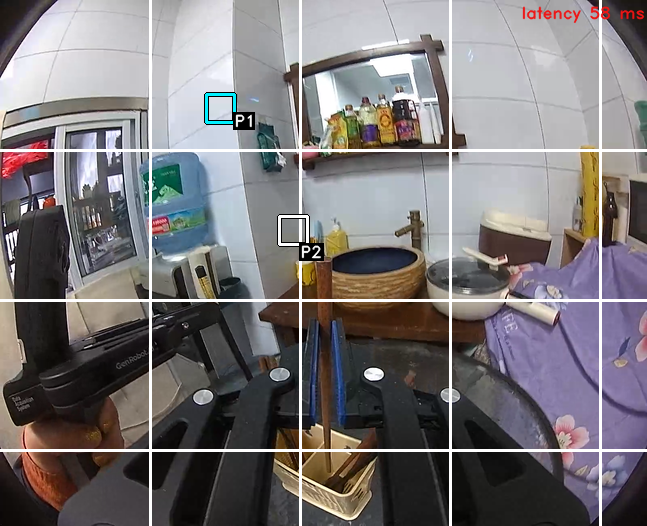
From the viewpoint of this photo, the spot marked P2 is 1.149 m away.
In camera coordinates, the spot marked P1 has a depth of 0.792 m.
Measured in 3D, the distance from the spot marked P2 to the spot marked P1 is 0.642 m.
